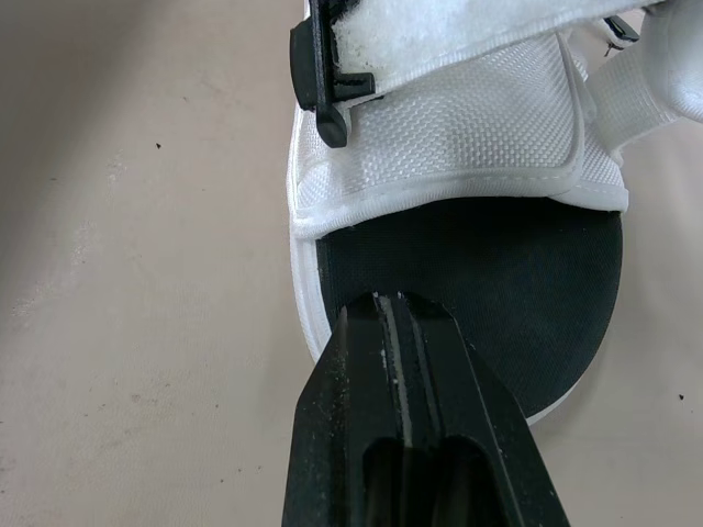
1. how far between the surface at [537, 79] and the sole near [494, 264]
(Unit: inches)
My estimate is 2.0 inches.
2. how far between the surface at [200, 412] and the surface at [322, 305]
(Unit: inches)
My estimate is 1.6 inches.
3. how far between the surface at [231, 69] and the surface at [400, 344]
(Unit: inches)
My estimate is 4.9 inches.
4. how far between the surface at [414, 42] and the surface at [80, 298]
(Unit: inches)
My estimate is 3.9 inches.
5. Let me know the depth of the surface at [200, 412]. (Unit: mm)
Around 104 millimetres.
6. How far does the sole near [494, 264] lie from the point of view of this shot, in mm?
Roughly 114 millimetres.
